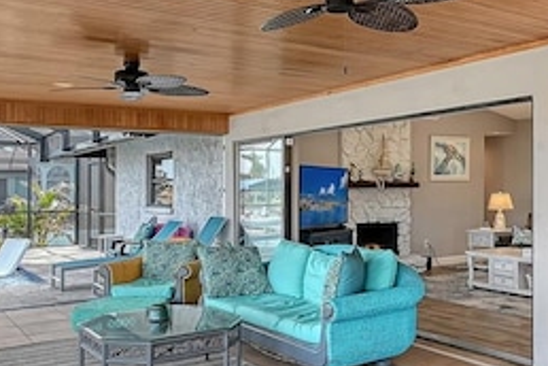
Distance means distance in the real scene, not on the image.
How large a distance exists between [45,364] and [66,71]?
250 cm

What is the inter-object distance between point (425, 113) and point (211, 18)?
89.3 inches

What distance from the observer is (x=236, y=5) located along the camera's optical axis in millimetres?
3778

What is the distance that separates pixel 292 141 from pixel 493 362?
180 inches

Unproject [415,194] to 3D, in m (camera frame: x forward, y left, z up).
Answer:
(10.15, -2.30, -0.19)

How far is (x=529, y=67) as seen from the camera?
456cm

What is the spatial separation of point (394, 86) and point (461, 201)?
5347mm

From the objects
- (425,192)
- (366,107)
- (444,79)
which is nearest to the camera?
(444,79)

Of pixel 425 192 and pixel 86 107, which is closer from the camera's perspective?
pixel 86 107

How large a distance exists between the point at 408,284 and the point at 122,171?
404 inches

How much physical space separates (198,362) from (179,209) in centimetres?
591

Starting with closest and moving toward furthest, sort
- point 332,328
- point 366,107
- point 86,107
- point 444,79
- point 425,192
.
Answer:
point 332,328 → point 444,79 → point 366,107 → point 86,107 → point 425,192

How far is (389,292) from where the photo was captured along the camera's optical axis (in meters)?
4.42

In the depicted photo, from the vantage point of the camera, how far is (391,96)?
5.89m

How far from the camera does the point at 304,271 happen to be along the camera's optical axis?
5159 mm

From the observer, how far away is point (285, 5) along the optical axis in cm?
376

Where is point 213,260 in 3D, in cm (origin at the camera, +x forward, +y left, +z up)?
(540, 48, -65)

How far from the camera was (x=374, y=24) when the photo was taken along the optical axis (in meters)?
2.90

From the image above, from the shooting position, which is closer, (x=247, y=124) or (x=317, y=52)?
(x=317, y=52)

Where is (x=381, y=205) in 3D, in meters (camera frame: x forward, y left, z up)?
(9.77, -1.68, -0.35)

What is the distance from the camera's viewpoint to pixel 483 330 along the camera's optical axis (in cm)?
564

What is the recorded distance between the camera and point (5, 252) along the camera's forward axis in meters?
9.36
